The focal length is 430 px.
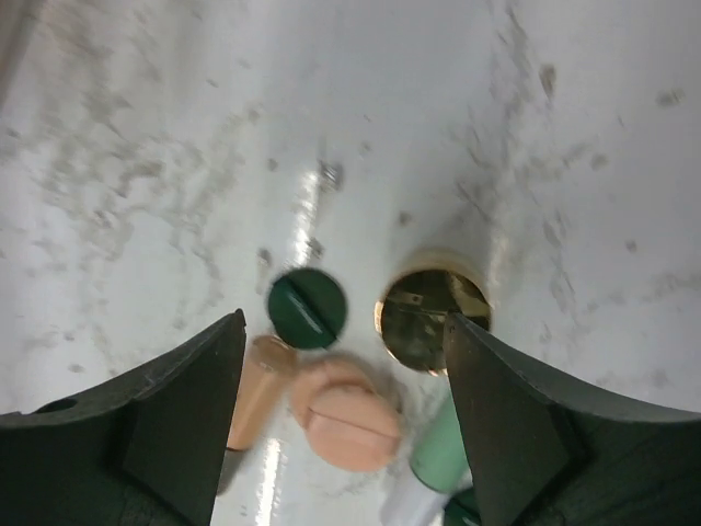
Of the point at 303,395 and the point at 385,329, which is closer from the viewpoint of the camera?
the point at 385,329

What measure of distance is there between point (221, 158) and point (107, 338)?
0.16 metres

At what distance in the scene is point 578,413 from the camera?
6.6cm

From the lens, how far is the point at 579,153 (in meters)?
0.22

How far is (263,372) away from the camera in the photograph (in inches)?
10.03

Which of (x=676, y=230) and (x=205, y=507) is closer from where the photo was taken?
(x=205, y=507)

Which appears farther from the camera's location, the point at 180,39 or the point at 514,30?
the point at 180,39

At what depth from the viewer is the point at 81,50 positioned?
0.27 metres

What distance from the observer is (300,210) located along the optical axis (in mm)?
257

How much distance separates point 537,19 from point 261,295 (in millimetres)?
216

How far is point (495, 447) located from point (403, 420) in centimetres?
18.4

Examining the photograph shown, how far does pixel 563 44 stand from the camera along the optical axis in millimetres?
209

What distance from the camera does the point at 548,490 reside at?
73mm

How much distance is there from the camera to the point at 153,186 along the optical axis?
0.904ft

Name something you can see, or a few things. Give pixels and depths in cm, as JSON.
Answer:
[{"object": "stick", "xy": [259, 392], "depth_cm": 25.9}, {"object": "compact", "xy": [346, 412], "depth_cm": 25.2}, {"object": "disc", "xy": [309, 307], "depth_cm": 26.0}, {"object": "jar", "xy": [432, 320], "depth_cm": 20.6}, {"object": "tube", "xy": [445, 450], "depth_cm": 24.3}]

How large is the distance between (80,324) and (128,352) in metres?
0.04

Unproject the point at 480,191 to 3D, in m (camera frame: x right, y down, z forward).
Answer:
(0.072, -0.040, 0.233)

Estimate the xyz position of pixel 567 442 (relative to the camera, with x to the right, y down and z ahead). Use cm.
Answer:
(3.4, 2.8, 6.6)
